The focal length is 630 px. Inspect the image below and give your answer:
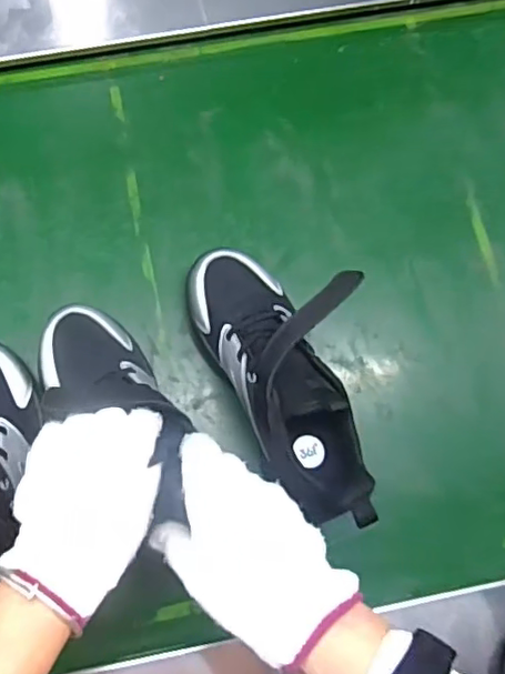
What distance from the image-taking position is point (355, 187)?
26.74 inches

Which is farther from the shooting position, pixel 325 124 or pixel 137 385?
pixel 325 124

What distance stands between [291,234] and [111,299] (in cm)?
19.3

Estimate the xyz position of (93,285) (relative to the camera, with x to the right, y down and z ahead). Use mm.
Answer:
(-155, -50, 589)

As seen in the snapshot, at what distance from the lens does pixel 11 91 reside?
62.6 centimetres

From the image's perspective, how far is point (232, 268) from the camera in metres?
0.571

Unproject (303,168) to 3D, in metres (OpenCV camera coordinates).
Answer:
(0.048, -0.176, 0.663)

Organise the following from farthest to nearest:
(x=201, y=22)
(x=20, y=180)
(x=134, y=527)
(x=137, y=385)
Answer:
(x=201, y=22) → (x=20, y=180) → (x=137, y=385) → (x=134, y=527)

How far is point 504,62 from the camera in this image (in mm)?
732

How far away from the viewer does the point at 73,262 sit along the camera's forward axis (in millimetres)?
591

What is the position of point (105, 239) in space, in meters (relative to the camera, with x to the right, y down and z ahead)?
(-0.147, -0.098, 0.602)

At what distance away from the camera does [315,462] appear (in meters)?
0.568

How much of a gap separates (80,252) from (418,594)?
1.397 feet

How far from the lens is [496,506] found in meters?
0.620

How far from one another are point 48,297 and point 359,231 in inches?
12.67

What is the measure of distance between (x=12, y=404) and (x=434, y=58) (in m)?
0.579

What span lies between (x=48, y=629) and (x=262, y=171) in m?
0.474

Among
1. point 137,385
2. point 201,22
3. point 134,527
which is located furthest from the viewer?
point 201,22

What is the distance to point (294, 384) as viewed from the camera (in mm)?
494

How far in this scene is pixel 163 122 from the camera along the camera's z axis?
643mm

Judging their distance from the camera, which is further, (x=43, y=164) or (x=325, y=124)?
(x=325, y=124)

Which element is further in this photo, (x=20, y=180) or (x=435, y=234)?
(x=435, y=234)

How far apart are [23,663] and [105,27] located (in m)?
0.601
